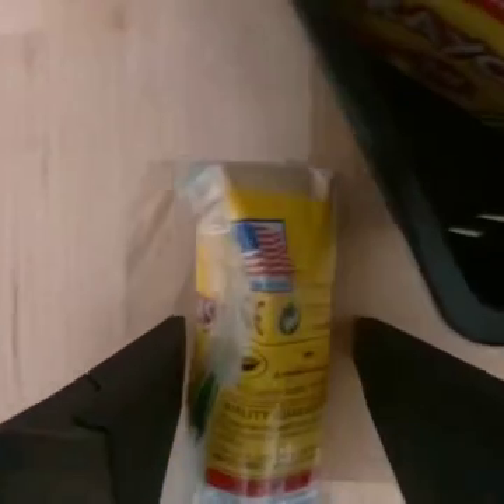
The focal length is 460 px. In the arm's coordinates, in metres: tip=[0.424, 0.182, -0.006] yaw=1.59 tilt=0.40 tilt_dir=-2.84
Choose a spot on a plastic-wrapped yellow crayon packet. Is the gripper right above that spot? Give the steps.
Plastic-wrapped yellow crayon packet: at (259, 329)
Spot straight below the gripper: (281, 332)
Error right in the picture ≈ -0.003 m
Error up in the picture ≈ 0.004 m
Picture right, in the arm's axes = (cos(yaw), sin(yaw)) = (cos(1.59), sin(1.59)) = (-0.019, 1.000)
Picture up, in the arm's axes = (-sin(yaw), cos(yaw)) = (-1.000, -0.019)
Move = error right × picture right + error up × picture up = -0.003 × (-0.019, 1.000) + 0.004 × (-1.000, -0.019) = (-0.004, -0.003) m
Target = tip + move = (0.424, 0.182) + (-0.004, -0.003) = (0.420, 0.179) m
Length of the move = √((-0.004)² + (-0.003)²) = 0.005 m
Lined up (within 0.02 m)? 0.005 < 0.02, so yes
